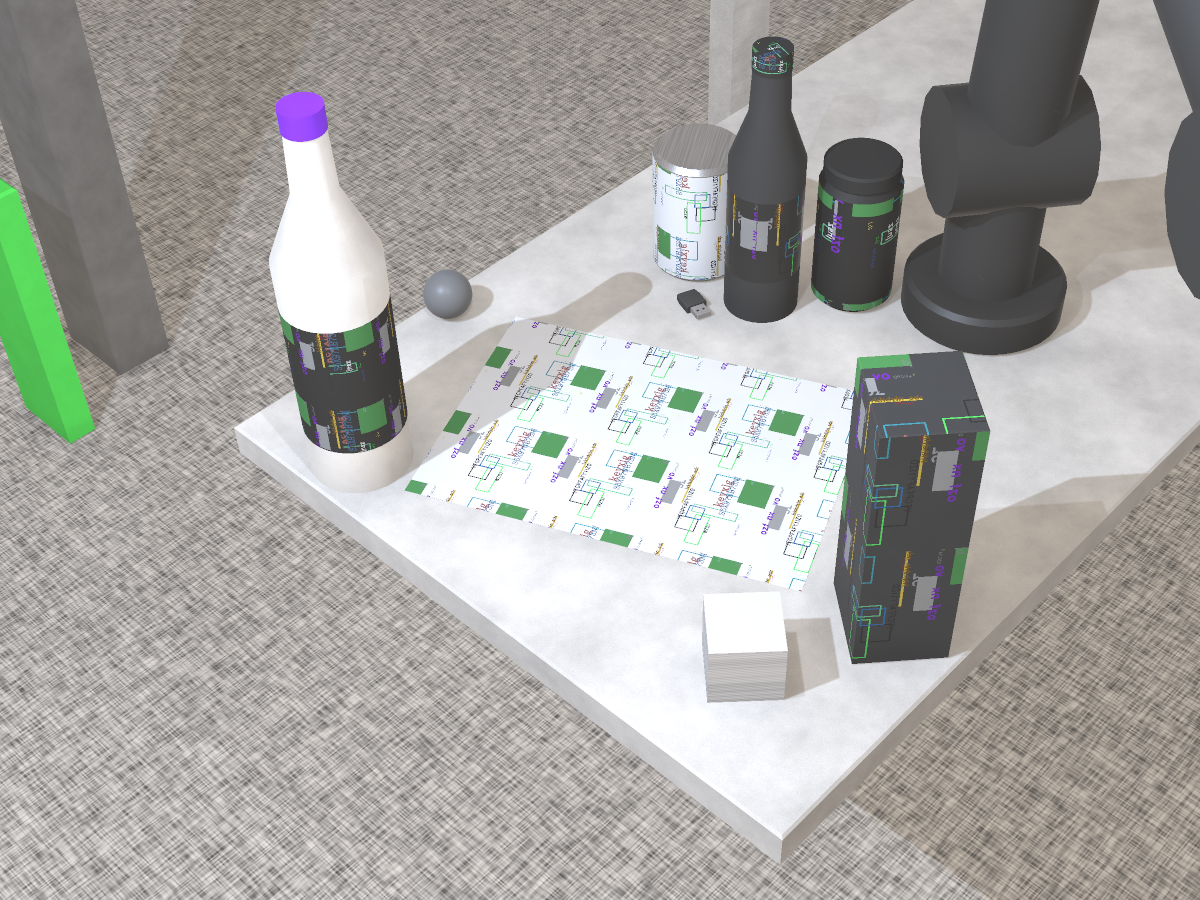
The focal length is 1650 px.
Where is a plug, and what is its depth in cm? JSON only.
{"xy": [693, 303], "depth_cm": 133.0}
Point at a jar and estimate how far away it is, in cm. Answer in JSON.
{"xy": [857, 224], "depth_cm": 126.2}
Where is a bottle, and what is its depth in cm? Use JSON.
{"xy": [765, 193], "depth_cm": 123.5}
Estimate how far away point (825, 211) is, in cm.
127.2
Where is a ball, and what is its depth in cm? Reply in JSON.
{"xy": [447, 294], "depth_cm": 130.7}
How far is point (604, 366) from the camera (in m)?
1.288
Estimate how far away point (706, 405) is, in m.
1.252
